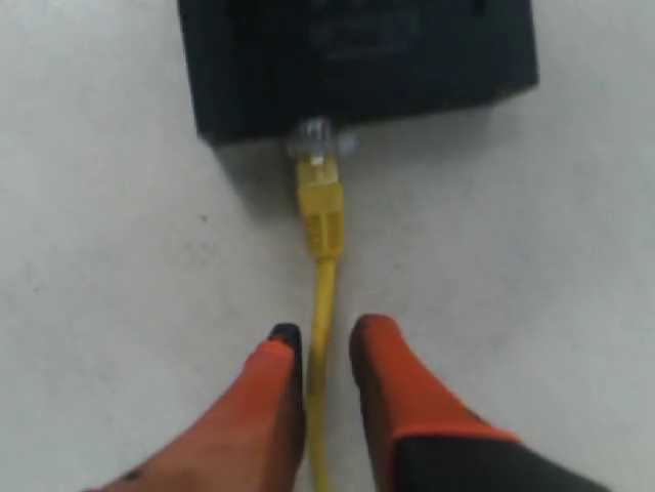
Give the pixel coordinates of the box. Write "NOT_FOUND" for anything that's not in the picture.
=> (x=358, y=62)
